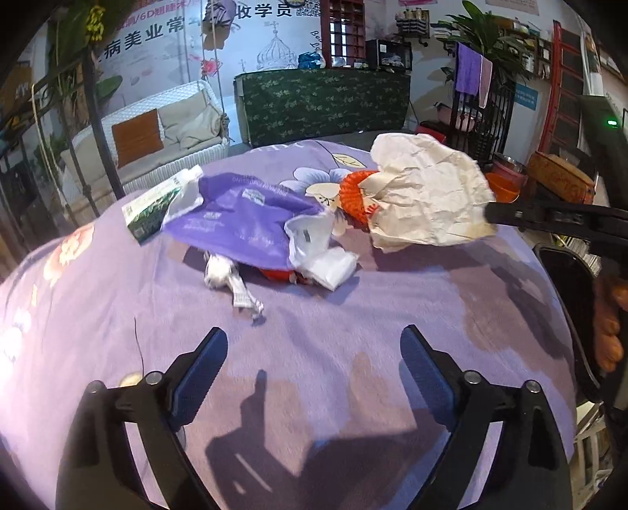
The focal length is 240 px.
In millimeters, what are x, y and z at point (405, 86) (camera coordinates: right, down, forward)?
(1046, -2086, 2121)

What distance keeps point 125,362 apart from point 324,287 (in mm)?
194

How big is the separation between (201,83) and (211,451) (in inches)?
76.22

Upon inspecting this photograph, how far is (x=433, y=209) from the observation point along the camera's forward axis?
0.179 meters

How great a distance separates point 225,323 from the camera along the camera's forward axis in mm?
182

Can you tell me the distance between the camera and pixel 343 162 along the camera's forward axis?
35.4 cm

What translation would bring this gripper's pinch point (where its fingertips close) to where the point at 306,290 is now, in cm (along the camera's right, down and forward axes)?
(-0.7, -1.3, 7.4)

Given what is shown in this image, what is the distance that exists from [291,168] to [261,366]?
287 millimetres

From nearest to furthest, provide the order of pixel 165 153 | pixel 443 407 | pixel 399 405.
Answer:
pixel 443 407
pixel 399 405
pixel 165 153

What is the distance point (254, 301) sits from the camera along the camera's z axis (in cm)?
19.3

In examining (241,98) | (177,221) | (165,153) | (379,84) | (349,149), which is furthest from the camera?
(379,84)

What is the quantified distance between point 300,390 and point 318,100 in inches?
95.81

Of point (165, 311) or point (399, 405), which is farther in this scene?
point (165, 311)

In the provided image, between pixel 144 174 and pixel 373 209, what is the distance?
129.5 cm

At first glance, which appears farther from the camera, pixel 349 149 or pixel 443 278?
pixel 349 149

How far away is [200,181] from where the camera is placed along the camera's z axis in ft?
0.793

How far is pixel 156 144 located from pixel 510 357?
6.157 ft

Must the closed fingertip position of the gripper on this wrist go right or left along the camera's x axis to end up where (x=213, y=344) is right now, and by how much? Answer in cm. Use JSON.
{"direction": "left", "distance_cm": 4.4}

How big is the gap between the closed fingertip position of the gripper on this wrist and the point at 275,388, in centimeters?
5.6

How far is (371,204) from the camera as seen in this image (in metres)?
0.197

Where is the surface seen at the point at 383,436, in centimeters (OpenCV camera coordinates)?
(4.1, 10.5, 11.6)

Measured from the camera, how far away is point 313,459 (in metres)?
0.108

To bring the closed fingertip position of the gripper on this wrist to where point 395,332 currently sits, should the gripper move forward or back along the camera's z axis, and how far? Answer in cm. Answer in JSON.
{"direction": "forward", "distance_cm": 3.8}

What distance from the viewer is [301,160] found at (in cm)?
36.0

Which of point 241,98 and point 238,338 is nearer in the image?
point 238,338

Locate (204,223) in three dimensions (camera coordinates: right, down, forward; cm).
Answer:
(-11.3, -4.2, 22.5)

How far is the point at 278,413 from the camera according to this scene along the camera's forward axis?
5.18 inches
